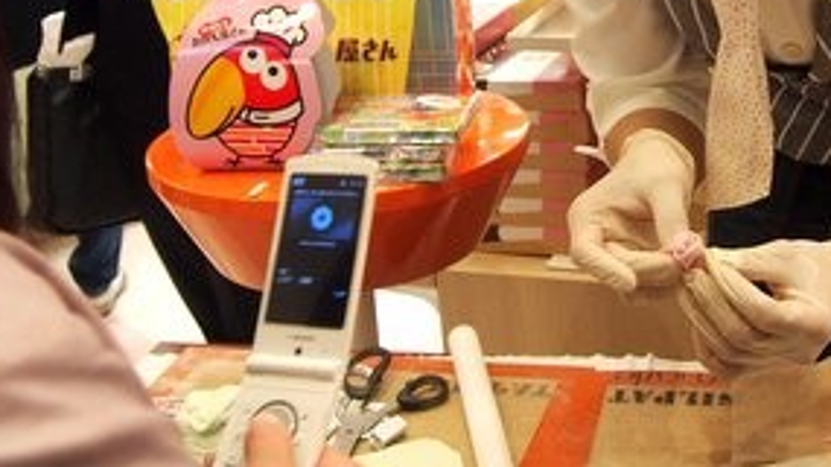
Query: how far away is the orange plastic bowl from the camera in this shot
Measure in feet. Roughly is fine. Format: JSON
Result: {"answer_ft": 6}
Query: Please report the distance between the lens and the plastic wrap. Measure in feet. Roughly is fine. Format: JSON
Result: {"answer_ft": 6}
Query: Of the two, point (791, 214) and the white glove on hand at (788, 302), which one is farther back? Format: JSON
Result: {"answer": "point (791, 214)"}
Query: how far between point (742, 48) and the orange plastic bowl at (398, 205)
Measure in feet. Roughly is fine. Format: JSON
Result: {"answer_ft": 1}
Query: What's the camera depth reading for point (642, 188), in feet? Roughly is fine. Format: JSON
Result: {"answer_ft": 6}
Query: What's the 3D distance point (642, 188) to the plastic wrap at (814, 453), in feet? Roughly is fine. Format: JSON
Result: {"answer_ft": 1}
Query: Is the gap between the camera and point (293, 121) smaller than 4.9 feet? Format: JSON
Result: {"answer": false}
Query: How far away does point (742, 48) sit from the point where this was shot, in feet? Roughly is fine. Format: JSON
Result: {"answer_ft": 6}
